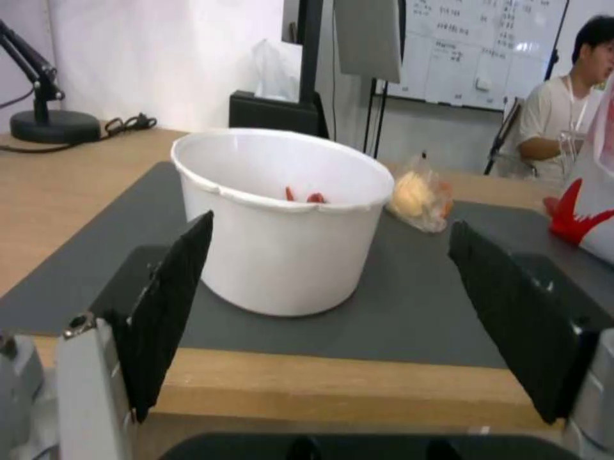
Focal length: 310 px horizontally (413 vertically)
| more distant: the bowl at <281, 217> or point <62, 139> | point <62, 139> |
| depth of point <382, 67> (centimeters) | 177.4 |
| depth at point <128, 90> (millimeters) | 773 |
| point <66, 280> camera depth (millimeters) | 293 |
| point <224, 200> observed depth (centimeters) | 24.7 |
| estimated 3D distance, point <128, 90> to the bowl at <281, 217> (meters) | 0.722 |
